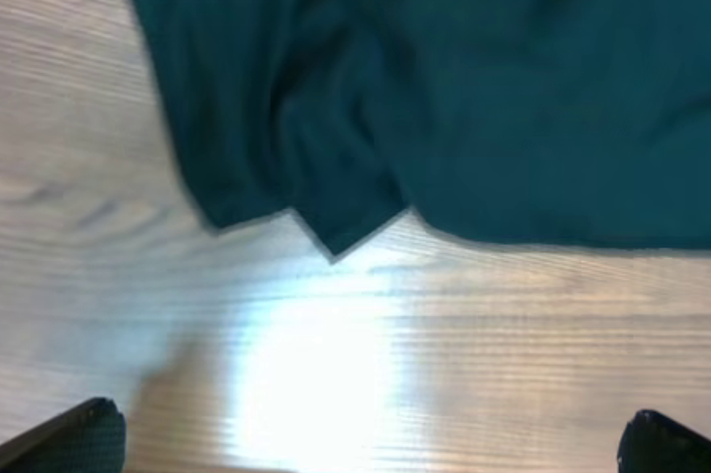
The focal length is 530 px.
Ignoring sideways offset, the smeared black cloth garment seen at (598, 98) is ahead of the fingertips along the tool axis by 0.28 meters.
The lateral shift required before the jaws line up with the smeared black cloth garment is 0.15 meters right.
